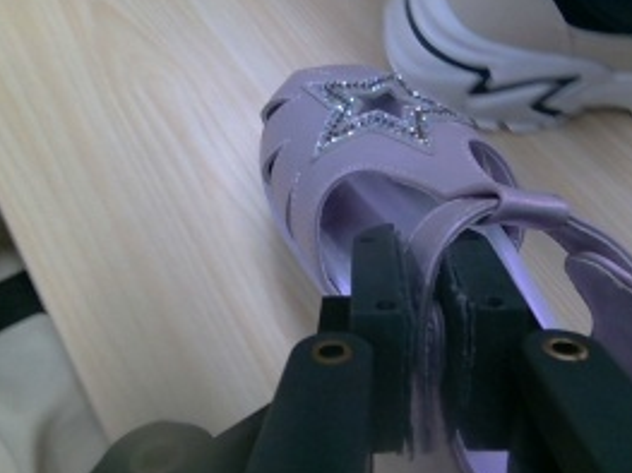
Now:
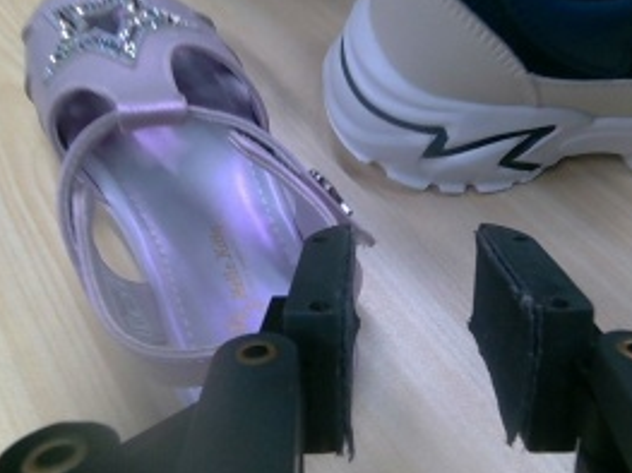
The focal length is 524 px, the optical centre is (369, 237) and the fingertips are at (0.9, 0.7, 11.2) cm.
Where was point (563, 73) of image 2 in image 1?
[595, 27]
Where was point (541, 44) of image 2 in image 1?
out of view
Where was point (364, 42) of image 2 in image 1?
out of view
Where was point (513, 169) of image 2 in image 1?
[540, 112]
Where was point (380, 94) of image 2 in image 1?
[437, 34]
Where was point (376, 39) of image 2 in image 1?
out of view
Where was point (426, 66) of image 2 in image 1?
[480, 11]
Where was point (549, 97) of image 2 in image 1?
[580, 48]
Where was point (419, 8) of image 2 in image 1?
out of view
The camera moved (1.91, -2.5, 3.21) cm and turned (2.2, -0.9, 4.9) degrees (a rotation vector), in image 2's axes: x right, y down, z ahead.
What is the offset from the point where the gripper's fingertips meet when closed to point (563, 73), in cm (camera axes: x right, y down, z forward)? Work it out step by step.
Same point in image 1: (595, 27)
Lens distortion: small
Corrected for the turn = (595, 27) rotated by (-2.2, 0.9, -4.9) degrees = (583, 30)
Parallax in y = 30 - 73 = -43 px
Pixels from centre = 30 - 237 = -207 px
Depth = (focal length · move down - pixels from centre · move ahead) / parallax = (524 · (-2.5) - (-207) · 3.21) / (-43) = (-1310 - (-664.47)) / (-43) = -645.53 / (-43) = 15.0 cm
Right of the camera = (x - centre x) · depth / focal length = (563 - 369) · 15.0 / 524 = 5.6 cm
Down from the camera = (y - centre y) · depth / focal length = (73 - 237) · 15.0 / 524 = -4.7 cm
From the fingertips = (right, down, depth) - fingertips = (5.6, -4.7, 15.0) - (0.9, 0.7, 11.2) = (4.7, -5.4, 3.8) cm
Between the fingers? no
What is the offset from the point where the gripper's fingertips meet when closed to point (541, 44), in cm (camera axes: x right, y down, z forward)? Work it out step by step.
Same point in image 1: out of view, so can't triangulate
Depth ≈ 13.6 cm
Right of the camera = (x - centre x) · depth / focal length = (541 - 369) · 13.6 / 524 = 4.5 cm
Down from the camera = (y - centre y) · depth / focal length = (44 - 237) · 13.6 / 524 = -5.0 cm
From the fingertips = (right, down, depth) - fingertips = (4.5, -5.0, 13.6) - (0.9, 0.7, 11.2) = (3.6, -5.7, 2.4) cm
Between the fingers? no
